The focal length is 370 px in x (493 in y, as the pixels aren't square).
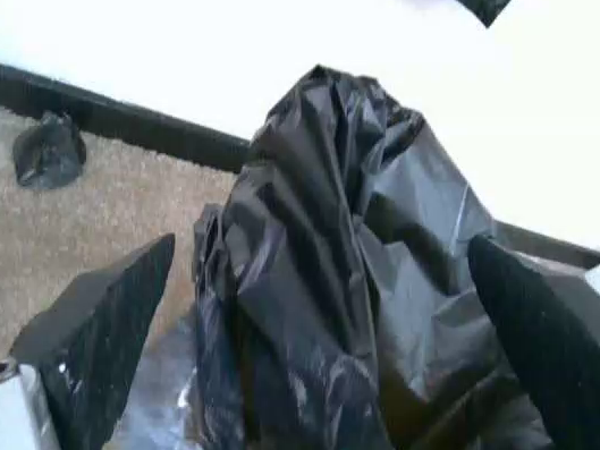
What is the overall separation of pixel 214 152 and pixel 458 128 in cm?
34.9

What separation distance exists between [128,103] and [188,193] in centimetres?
10.9

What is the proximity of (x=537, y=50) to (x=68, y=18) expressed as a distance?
52.7 centimetres

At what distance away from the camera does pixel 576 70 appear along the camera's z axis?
0.488m

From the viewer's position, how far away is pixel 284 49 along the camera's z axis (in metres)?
0.417

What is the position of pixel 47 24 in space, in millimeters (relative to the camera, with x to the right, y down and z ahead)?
(-252, -150, 365)

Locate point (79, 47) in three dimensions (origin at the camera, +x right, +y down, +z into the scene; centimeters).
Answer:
(-23.2, -14.0, 38.5)

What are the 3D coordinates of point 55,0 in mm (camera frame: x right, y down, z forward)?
(-234, -161, 350)

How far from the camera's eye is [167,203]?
1.549 ft

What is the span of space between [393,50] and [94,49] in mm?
330

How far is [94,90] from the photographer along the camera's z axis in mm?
425

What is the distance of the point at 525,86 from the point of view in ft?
1.627

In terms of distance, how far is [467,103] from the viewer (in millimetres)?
505

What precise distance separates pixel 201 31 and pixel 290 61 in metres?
0.102

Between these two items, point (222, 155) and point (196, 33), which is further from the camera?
point (222, 155)

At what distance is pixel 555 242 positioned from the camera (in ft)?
2.668

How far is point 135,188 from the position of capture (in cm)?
45.8

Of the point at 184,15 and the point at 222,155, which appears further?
the point at 222,155

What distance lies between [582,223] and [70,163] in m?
0.932

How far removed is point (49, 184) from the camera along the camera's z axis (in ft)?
1.335

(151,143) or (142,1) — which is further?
(151,143)
